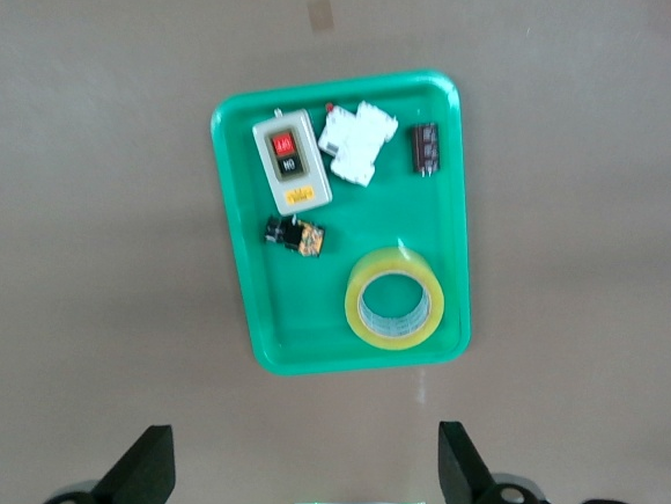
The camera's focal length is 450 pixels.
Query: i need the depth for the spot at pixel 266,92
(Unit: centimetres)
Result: ~47.6 cm
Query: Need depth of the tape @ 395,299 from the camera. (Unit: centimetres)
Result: ~55.1 cm
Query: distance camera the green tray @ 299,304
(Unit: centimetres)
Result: ~55.9 cm
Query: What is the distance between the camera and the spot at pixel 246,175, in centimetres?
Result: ~50.9 cm
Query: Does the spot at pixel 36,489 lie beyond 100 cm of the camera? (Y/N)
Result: N
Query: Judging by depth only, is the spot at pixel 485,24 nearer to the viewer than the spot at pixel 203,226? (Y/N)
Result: Y
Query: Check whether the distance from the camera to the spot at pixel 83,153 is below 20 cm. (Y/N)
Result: N
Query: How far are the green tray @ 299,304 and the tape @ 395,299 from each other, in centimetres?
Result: ~11.9 cm
